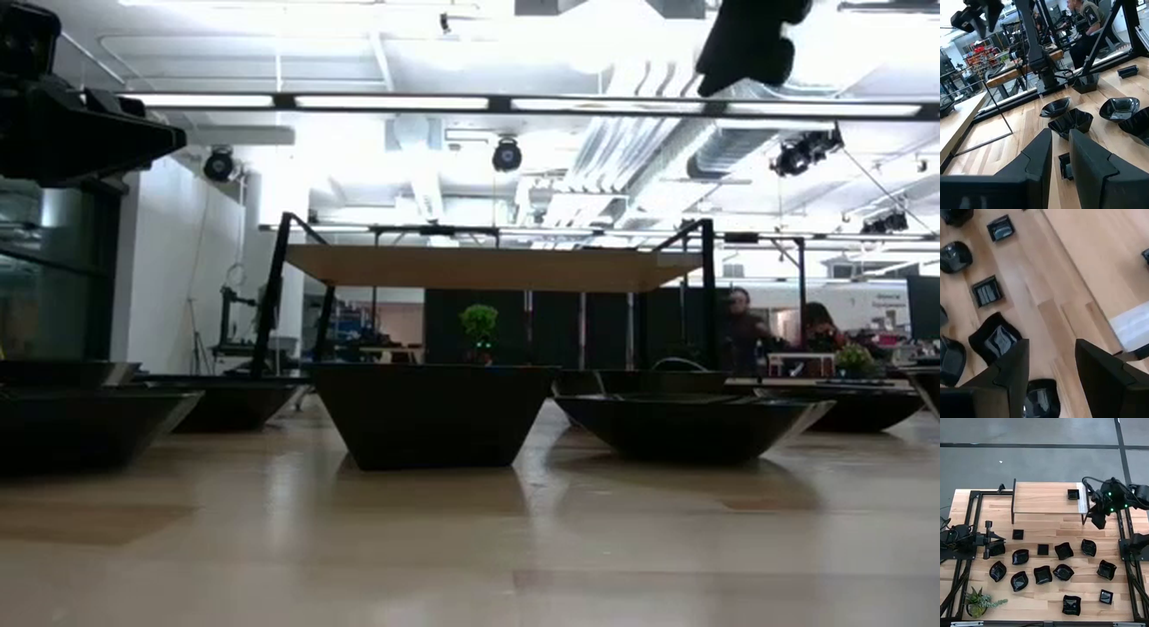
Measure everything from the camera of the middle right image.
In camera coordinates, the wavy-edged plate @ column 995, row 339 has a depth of 37.4 centimeters.
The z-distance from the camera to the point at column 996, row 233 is 46.2 centimeters.
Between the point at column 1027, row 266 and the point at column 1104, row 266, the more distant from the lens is the point at column 1027, row 266.
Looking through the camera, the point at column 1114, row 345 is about 36.9 centimeters away.
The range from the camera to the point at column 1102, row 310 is 24.0 centimeters.
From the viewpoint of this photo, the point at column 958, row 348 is 37.9 centimeters away.
